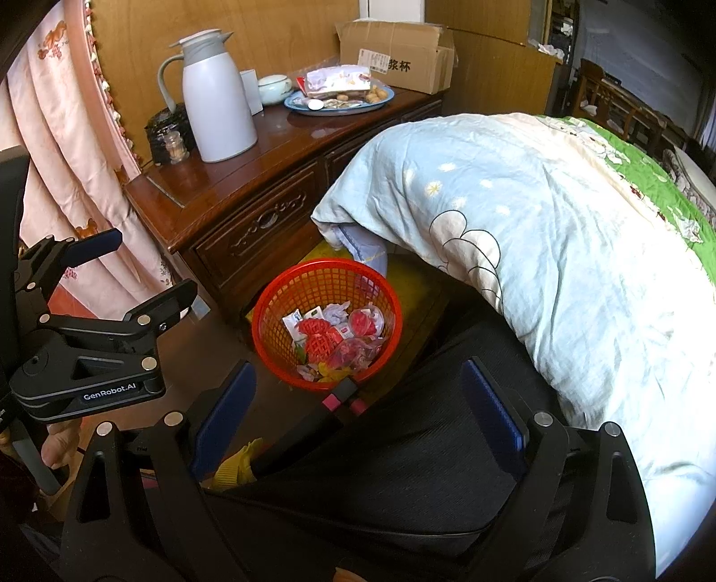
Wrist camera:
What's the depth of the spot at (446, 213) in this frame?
0.257 metres
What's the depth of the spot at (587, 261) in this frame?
0.190 metres
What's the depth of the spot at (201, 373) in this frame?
0.745 metres
